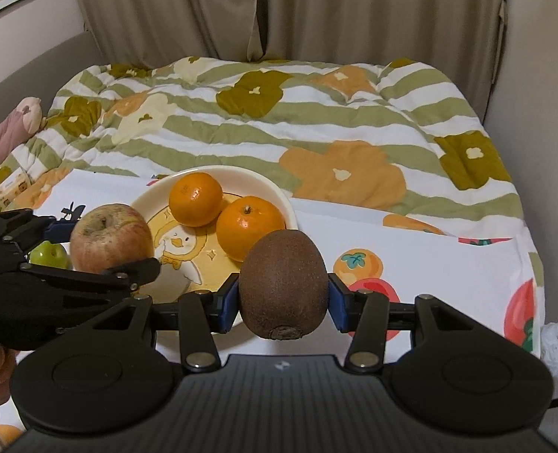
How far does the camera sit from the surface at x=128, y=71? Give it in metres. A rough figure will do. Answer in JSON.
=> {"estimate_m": 1.18}
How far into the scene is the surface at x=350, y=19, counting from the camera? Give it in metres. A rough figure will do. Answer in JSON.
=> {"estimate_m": 0.89}
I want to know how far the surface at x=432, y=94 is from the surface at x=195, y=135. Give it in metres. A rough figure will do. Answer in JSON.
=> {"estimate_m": 0.75}
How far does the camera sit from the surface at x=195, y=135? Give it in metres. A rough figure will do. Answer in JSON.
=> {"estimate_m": 0.75}
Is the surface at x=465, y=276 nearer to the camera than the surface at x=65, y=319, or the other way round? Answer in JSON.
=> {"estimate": "surface at x=65, y=319"}
